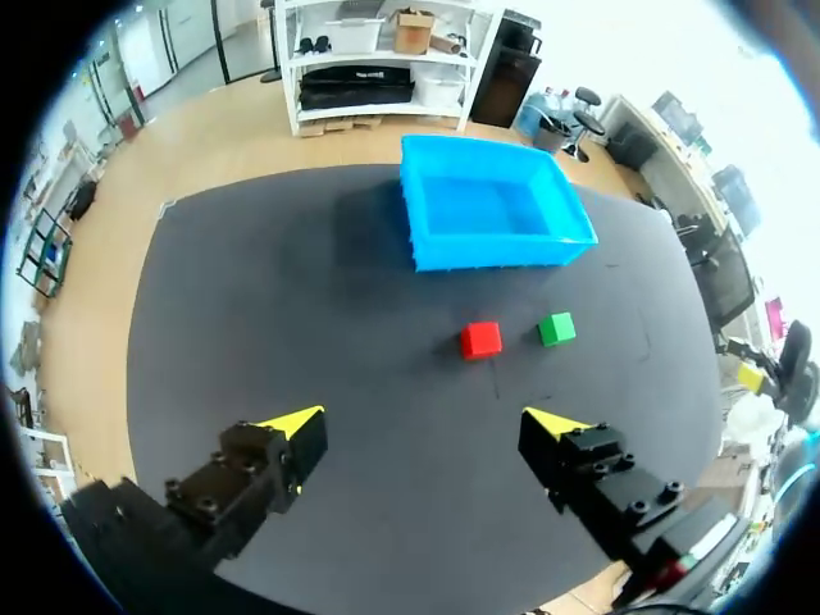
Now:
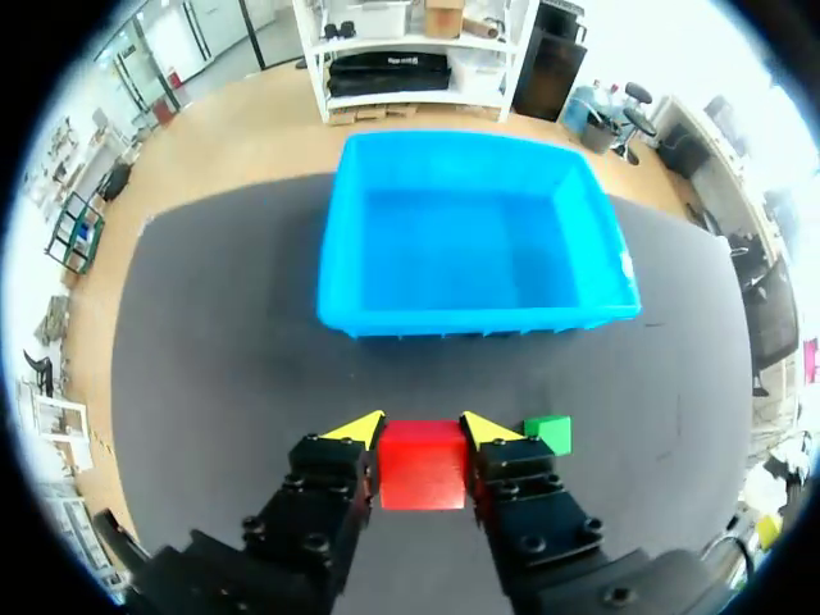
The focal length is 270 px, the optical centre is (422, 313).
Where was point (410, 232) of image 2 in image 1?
[440, 205]
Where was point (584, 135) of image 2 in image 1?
[536, 138]
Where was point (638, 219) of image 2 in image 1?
[589, 198]
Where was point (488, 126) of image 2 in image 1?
[448, 134]
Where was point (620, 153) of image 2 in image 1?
[571, 152]
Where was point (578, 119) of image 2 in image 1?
[531, 124]
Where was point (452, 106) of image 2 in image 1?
[414, 117]
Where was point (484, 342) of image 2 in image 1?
[502, 273]
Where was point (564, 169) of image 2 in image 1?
[536, 164]
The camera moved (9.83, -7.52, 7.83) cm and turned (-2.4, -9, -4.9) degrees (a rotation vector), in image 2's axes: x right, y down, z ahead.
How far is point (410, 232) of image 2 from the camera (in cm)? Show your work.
In image 1: (440, 205)
Lens distortion: small
With the camera's turn undone = (440, 205) rotated by (2.4, 9, 4.9) degrees = (494, 192)
Parallax in x = 494 - 410 = 84 px
Pixels from centre = 494 - 422 = 72 px
Depth = (focal length · move right - pixels from centre · move ahead) / parallax = (270 · 9.83 - 72 · 7.83) / 84 = (2654.1 - 563.76) / 84 = 2090.34 / 84 = 24.9 cm
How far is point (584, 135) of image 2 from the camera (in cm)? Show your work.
In image 1: (536, 138)
Lens distortion: too large to triangulate
Estimated depth ≈ 127.4 cm
